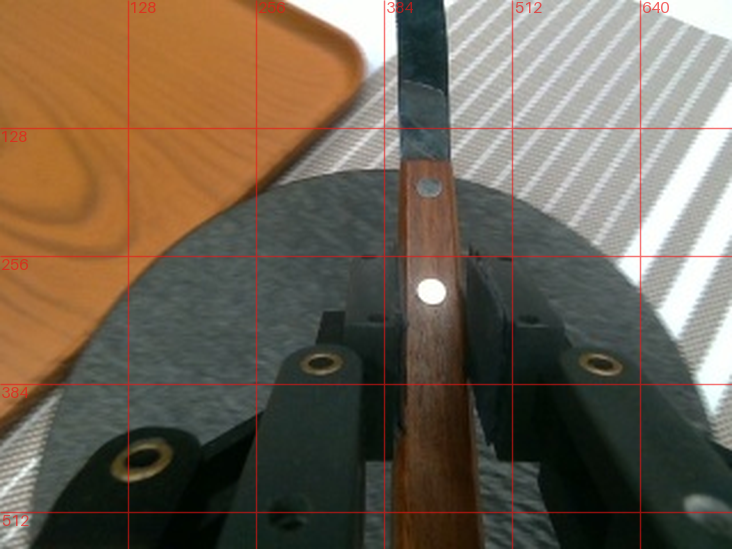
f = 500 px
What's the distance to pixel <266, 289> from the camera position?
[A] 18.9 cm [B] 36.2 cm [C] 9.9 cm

A

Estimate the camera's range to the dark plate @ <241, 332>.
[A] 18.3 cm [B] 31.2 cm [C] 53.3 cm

A

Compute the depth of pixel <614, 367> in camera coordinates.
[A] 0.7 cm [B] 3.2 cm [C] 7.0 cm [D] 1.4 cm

C

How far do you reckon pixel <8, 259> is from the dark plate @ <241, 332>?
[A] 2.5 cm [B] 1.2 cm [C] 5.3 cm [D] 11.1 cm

D

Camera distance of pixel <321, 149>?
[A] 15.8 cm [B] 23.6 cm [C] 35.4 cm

B

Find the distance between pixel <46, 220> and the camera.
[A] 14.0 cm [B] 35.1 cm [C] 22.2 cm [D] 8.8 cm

C

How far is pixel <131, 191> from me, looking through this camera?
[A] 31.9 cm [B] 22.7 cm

B

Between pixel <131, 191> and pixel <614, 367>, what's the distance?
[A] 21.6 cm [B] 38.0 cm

A

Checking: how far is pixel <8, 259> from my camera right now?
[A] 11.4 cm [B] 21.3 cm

B

